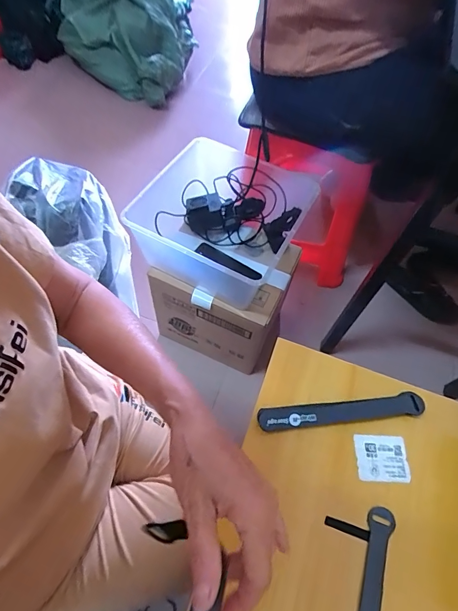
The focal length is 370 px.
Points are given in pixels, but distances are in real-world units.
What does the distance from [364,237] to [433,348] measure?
39.8 centimetres

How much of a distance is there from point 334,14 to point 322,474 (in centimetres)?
71.4

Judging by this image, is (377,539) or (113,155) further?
(113,155)

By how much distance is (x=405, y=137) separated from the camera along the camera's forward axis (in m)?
0.806

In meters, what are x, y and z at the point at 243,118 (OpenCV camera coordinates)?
(0.033, -0.424, 0.831)

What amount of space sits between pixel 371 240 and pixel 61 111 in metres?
1.685

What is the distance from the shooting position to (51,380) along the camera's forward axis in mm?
300

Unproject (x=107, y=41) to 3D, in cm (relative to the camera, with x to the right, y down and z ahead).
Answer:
(-50.3, -109.1, 151.0)

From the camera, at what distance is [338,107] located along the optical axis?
2.375 ft

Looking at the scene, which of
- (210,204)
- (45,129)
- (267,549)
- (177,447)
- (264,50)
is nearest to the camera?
(267,549)

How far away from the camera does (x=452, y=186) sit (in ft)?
2.933

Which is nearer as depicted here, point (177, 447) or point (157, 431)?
point (177, 447)

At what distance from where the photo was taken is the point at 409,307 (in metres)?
1.126

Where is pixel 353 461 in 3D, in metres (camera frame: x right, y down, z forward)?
(0.141, 0.177, 0.414)

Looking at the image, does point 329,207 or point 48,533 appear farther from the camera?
point 329,207

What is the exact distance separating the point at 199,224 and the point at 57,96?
156.1cm

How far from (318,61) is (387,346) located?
80.8 centimetres

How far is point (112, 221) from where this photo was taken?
1.011 metres

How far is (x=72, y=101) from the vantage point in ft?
6.083

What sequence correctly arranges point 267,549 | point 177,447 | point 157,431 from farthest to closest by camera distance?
point 157,431 > point 177,447 > point 267,549

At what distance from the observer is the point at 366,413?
437 mm

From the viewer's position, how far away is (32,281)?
28.1cm

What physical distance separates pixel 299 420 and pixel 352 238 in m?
0.924
